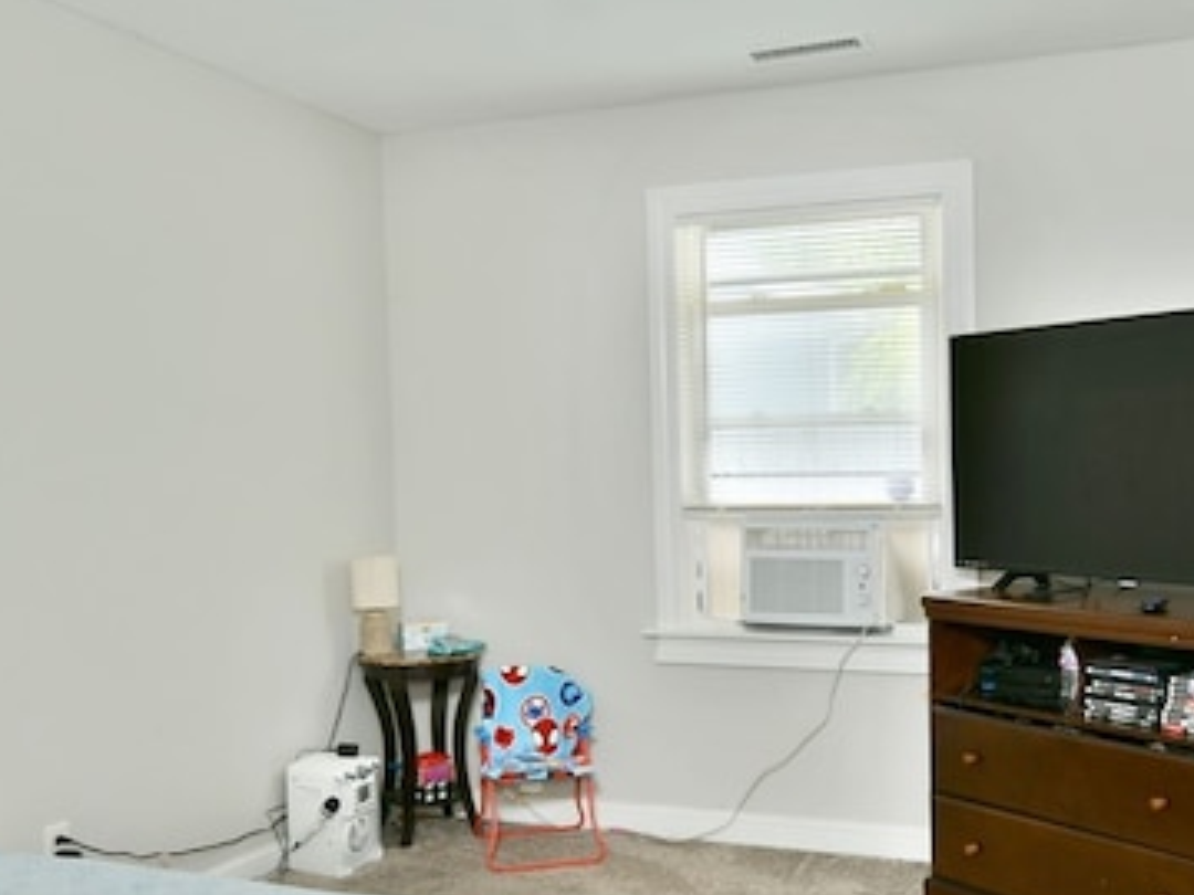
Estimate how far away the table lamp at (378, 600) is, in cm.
434.4
